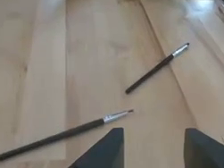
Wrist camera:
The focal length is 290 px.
| depth of the spot at pixel <68, 153> | 27 centimeters |
| the spot at pixel <215, 46>/the spot at pixel <29, 117> closer to camera | the spot at pixel <29, 117> |
| closer one (the spot at pixel <179, 16>, the spot at pixel <37, 147>) | the spot at pixel <37, 147> |
| the spot at pixel <135, 121> camera depth | 31 centimeters |
| direct distance the spot at pixel <94, 131>–the spot at pixel <215, 46> | 26 centimeters |
| the spot at pixel <135, 121> distance from the spot at pixel <29, 117> | 11 centimeters |
| the spot at pixel <94, 131> observed depth | 29 centimeters |
| distance between the spot at pixel <37, 147> and the spot at pixel <179, 16> | 35 centimeters |
